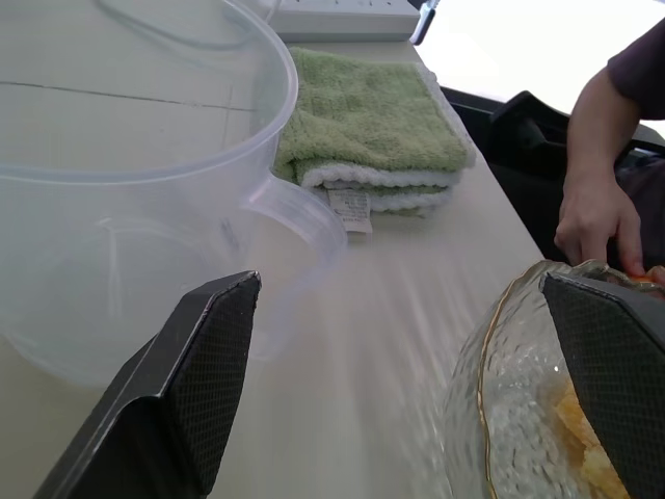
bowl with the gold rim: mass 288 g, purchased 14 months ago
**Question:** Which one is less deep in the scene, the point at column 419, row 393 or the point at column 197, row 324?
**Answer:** the point at column 197, row 324

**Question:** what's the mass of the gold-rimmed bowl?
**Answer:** 288 g

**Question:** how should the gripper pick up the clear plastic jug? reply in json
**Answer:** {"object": "clear plastic jug", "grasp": "handle", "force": "gentle", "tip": "keep it upright and lift slowly"}

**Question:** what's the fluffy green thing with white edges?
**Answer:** a folded towel

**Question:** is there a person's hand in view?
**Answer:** yes, on the right side

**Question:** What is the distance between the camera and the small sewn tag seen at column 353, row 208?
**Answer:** 25.3 centimetres

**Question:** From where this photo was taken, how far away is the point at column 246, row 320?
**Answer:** 8.8 centimetres

